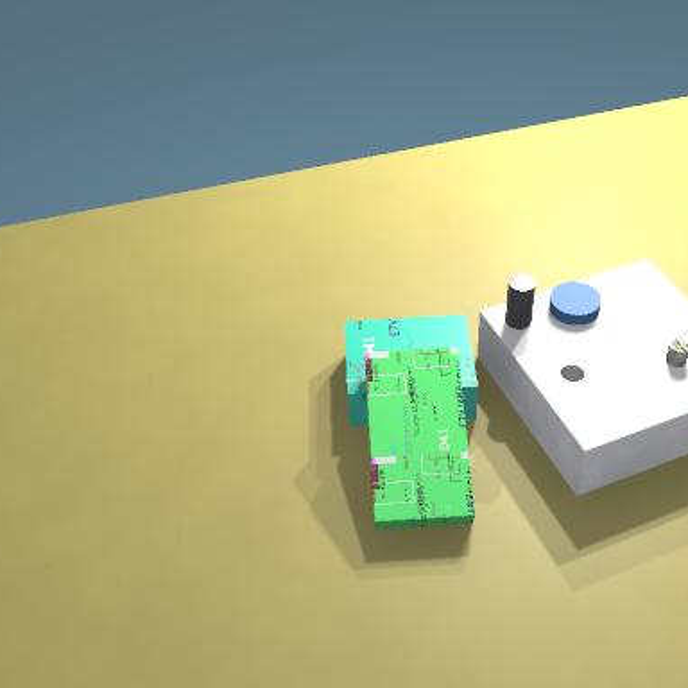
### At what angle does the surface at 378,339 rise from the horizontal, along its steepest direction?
0 degrees

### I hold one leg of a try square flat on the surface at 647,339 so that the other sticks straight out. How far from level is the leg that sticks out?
90 degrees

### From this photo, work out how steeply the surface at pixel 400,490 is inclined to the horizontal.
21 degrees

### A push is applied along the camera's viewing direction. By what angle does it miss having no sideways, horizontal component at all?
46 degrees

